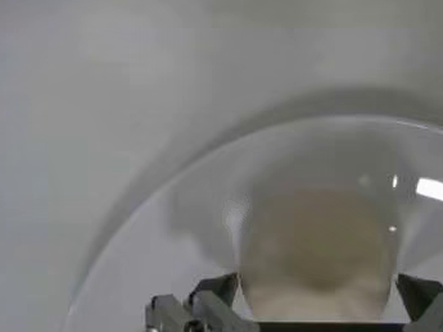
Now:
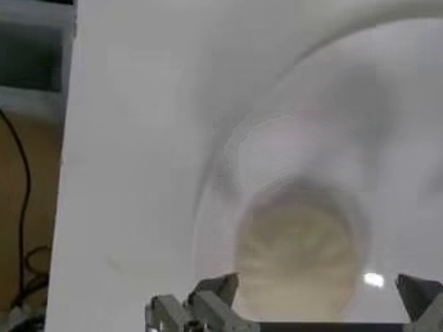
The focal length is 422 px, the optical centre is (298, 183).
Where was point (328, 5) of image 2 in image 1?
[215, 100]
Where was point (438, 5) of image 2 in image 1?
[344, 93]
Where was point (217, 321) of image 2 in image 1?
on the gripper
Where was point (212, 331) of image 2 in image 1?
on the gripper
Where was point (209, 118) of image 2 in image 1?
[79, 241]
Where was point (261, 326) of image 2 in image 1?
on the gripper
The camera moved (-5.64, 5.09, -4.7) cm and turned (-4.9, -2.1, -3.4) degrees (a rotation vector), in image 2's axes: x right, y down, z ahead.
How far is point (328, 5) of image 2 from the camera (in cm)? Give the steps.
In image 1: (215, 100)
Lens distortion: small
Corrected for the turn = (215, 100) rotated by (4.9, 2.1, 3.4) degrees = (236, 58)
Disparity in x = 236 - 328 = -92 px
Pixels from centre = 236 - 298 = -62 px
Depth = (focal length * move right - pixels from centre * move ahead) / disparity = (422 * (-5.64) - (-62) * (-4.7)) / (-92) = (-2380.08 - 291.4) / (-92) = -2671.48 / (-92) = 29.0 cm
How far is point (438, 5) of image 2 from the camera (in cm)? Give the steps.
In image 1: (344, 93)
Lens distortion: small
Corrected for the turn = (344, 93) rotated by (4.9, 2.1, 3.4) degrees = (367, 57)
Disparity in x = 367 - 438 = -71 px
Pixels from centre = 367 - 298 = 69 px
Depth = (focal length * move right - pixels from centre * move ahead) / disparity = (422 * (-5.64) - 69 * (-4.7)) / (-71) = (-2380.08 - (-324.3)) / (-71) = -2055.78 / (-71) = 29.0 cm
